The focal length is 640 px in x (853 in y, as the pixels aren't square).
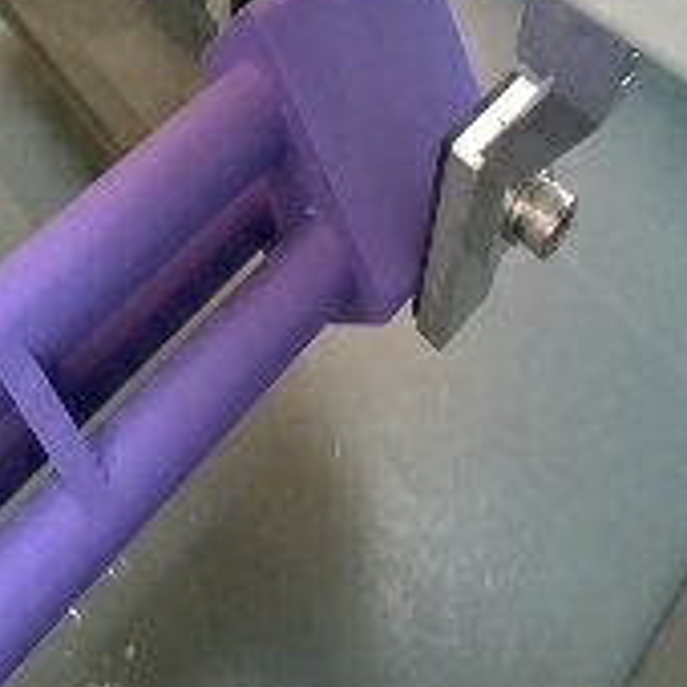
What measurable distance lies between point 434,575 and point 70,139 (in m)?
0.20

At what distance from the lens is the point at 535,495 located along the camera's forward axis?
0.22 meters

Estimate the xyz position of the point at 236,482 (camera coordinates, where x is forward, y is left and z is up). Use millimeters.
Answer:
(213, 36, -35)

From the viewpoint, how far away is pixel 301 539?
208 millimetres

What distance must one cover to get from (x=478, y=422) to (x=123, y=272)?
6.17 inches

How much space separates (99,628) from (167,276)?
10.5cm

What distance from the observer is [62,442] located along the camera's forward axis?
0.322ft

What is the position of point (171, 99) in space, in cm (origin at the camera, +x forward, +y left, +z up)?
(27.4, 7.6, 8.1)

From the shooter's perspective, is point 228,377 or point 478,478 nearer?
point 228,377

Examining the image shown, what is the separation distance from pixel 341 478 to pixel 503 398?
65mm

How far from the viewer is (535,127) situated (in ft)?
0.34

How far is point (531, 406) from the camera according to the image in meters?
0.24

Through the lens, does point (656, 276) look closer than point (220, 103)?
No

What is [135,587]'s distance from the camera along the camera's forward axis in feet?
0.64

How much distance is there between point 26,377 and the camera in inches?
3.76

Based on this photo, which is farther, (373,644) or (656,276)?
(656,276)

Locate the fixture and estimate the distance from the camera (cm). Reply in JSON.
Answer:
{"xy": [86, 14], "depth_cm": 29.2}

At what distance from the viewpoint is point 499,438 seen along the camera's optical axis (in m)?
0.23
